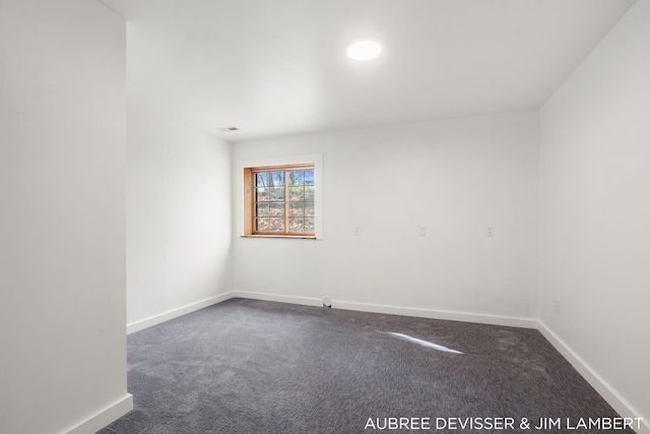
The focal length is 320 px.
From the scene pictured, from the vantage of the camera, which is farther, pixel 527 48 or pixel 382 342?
pixel 382 342

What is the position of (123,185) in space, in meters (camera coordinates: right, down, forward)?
(-1.21, -0.19, 1.91)

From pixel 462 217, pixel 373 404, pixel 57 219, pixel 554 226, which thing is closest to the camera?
pixel 57 219

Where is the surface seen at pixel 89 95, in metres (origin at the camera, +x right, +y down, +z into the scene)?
(-1.28, -0.66, 1.73)

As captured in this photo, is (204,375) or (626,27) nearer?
(626,27)

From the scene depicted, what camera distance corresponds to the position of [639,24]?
5.68 feet

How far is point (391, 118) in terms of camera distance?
3709 millimetres

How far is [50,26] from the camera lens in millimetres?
1553

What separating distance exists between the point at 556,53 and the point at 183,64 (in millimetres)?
2707

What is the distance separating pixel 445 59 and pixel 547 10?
25.8 inches

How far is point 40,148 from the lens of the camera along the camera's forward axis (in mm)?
1511

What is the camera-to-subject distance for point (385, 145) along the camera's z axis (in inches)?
157

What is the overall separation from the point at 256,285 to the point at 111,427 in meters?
2.90

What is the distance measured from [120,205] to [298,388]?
64.7 inches

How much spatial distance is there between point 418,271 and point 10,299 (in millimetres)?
3505

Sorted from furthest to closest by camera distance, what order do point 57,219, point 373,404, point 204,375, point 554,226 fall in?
point 554,226 → point 204,375 → point 373,404 → point 57,219

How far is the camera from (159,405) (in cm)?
199

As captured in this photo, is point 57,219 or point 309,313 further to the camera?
point 309,313

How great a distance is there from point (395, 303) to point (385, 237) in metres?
0.82

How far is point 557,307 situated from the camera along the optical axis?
288cm

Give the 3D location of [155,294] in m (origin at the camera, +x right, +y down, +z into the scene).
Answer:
(-1.90, 0.87, 3.57)

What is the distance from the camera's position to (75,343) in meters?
1.66

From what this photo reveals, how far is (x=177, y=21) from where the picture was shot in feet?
6.22
